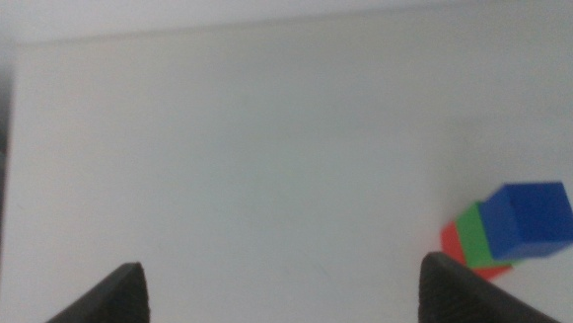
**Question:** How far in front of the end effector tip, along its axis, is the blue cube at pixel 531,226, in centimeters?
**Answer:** 21.1 cm

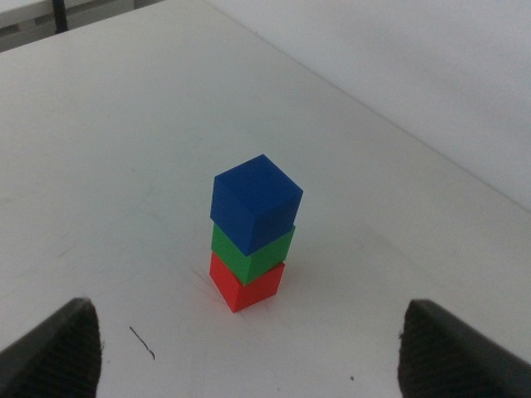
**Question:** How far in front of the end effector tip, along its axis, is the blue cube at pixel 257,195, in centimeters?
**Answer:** 26.1 cm

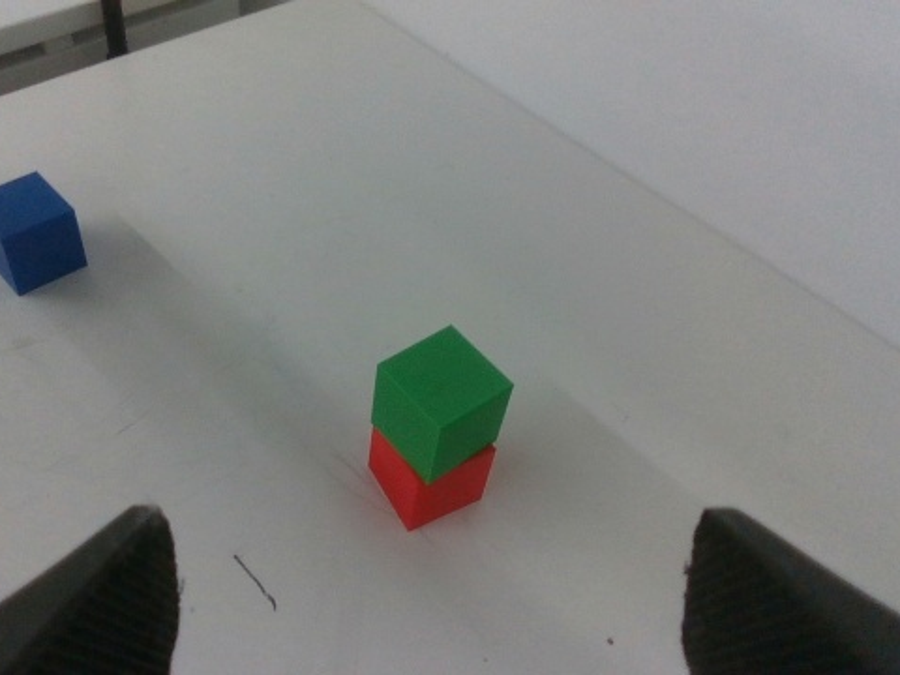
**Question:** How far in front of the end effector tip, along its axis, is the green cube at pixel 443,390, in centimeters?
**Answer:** 28.4 cm

